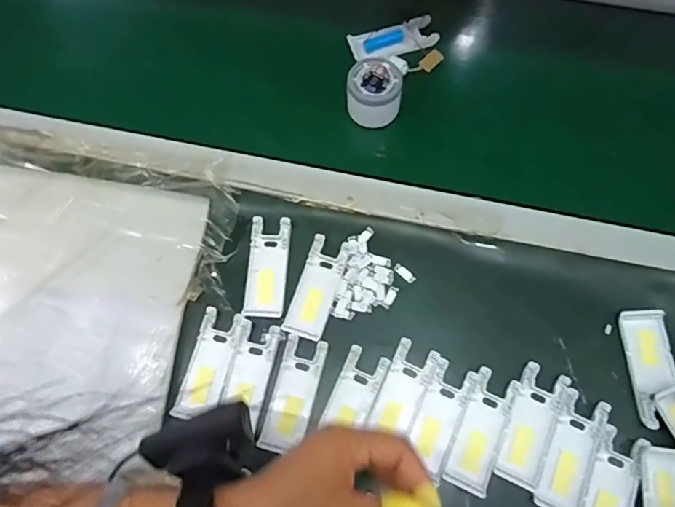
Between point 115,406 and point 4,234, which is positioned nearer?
point 115,406

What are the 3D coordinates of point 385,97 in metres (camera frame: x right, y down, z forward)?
(0.050, -0.165, 0.513)

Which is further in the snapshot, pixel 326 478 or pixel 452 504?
pixel 452 504

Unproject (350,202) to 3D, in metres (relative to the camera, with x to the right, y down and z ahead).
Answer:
(0.014, -0.055, 0.520)

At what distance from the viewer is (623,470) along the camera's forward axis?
1.386ft

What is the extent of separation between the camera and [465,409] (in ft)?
1.470

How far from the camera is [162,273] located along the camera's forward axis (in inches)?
19.46

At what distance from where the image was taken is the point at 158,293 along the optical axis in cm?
48.4

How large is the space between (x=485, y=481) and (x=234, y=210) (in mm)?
356

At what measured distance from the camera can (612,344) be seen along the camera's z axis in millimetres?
463

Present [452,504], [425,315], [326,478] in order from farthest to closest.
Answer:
[425,315] → [452,504] → [326,478]

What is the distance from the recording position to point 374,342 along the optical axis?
0.468 m

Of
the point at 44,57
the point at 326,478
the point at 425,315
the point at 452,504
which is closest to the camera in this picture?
the point at 326,478

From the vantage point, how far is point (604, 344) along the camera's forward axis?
46.4 cm

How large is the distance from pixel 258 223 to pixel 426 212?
17.8cm

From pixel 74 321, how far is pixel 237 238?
181mm

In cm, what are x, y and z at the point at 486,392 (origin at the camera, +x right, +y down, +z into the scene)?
(13.8, 12.9, 45.0)

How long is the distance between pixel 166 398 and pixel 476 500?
0.293m

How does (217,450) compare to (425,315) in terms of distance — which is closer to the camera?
(217,450)

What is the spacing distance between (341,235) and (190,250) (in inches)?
6.23

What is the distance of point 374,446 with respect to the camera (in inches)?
11.88

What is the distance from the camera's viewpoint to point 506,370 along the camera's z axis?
1.491ft
